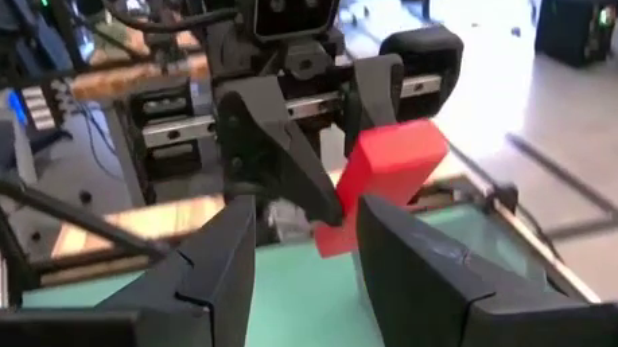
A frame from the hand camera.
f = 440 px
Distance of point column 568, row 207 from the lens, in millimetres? 2018mm
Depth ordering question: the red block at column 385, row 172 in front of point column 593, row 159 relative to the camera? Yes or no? Yes
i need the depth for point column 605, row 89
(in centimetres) 295.1cm
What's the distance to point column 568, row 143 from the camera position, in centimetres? 246.2cm
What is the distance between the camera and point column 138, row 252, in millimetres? 651mm
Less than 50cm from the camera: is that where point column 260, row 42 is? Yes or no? Yes
